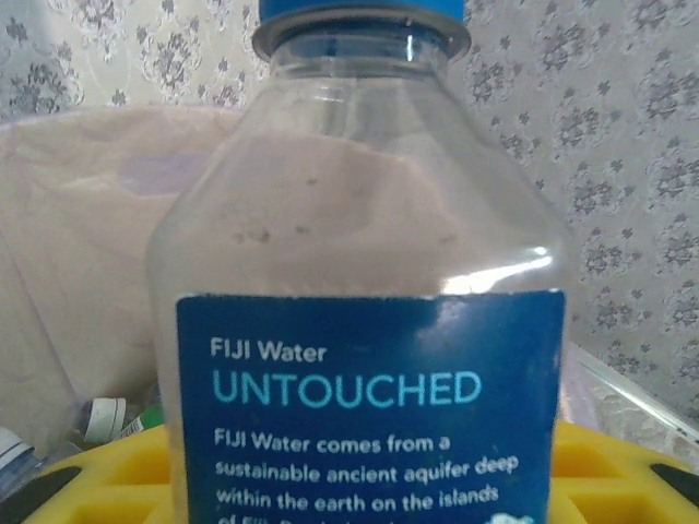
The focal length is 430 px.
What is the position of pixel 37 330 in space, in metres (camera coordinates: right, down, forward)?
(-0.177, 0.038, 0.236)

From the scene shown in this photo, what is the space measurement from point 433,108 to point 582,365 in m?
0.624

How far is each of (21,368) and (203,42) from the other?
31.4 centimetres

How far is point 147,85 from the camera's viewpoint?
375 mm

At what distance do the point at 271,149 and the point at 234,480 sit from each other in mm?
43

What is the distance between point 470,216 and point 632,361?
666 millimetres

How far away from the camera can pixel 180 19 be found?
0.365m

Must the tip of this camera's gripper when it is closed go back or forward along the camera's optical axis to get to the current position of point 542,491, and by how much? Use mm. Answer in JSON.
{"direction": "back", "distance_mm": 40}

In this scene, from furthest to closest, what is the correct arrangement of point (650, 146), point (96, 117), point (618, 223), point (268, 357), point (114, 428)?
1. point (618, 223)
2. point (650, 146)
3. point (114, 428)
4. point (96, 117)
5. point (268, 357)

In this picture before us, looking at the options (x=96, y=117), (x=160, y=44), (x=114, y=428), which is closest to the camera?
(x=96, y=117)

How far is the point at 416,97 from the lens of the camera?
6.6 centimetres

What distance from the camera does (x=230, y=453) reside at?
4.9cm

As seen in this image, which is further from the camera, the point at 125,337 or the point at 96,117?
the point at 125,337

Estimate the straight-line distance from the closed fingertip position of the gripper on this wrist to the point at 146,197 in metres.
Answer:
0.203

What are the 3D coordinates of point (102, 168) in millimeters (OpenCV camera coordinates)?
(-128, -48, 216)

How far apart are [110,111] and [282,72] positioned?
17.3cm

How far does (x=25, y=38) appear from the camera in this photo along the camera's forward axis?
0.283 meters

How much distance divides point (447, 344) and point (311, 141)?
1.31 inches

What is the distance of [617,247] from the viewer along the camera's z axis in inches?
20.45

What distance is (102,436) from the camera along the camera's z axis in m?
0.286

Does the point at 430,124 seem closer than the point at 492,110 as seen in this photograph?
Yes

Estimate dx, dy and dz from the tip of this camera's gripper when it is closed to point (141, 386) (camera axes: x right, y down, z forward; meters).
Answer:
(-0.158, 0.056, 0.219)

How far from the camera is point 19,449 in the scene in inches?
8.10

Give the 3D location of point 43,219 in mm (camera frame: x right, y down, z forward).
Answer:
(-154, -21, 210)

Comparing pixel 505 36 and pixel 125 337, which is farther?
pixel 505 36

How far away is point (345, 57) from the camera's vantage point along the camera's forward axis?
0.066m

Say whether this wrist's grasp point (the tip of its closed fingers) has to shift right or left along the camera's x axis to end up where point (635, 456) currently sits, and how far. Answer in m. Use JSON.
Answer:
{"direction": "right", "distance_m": 0.041}
